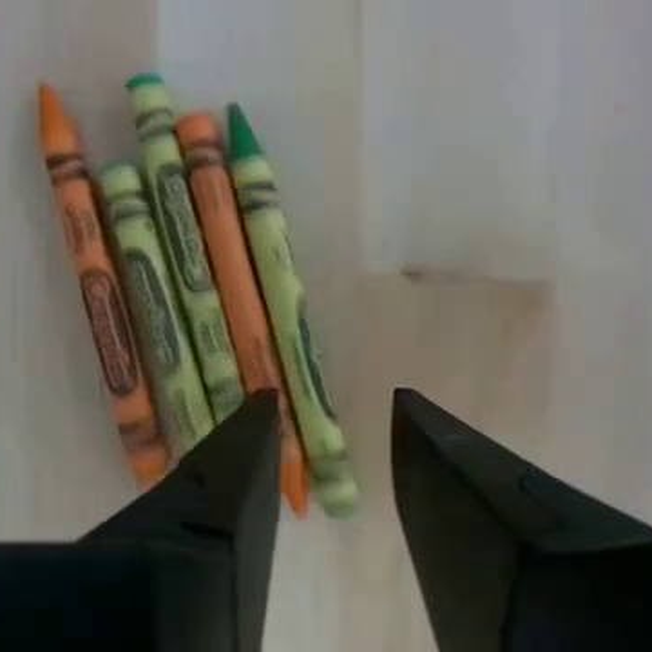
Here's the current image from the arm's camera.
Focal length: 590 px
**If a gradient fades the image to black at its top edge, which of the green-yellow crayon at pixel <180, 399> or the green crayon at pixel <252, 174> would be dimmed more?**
the green crayon

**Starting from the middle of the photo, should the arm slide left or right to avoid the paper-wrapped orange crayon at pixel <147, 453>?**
right

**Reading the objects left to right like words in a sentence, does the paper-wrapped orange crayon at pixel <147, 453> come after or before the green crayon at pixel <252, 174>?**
before

